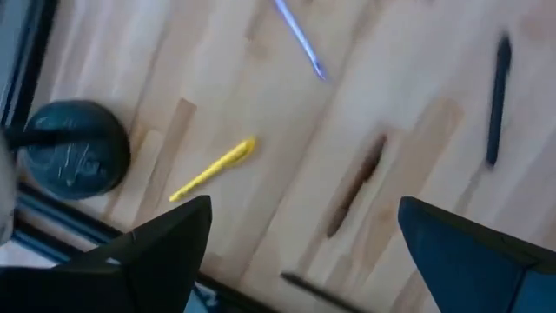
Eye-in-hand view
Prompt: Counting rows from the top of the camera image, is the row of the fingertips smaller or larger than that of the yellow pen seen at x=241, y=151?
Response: larger

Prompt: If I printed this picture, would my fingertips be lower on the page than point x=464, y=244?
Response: no

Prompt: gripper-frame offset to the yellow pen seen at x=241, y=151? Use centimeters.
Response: 5.7 cm left; 5.2 cm down; 22.4 cm forward

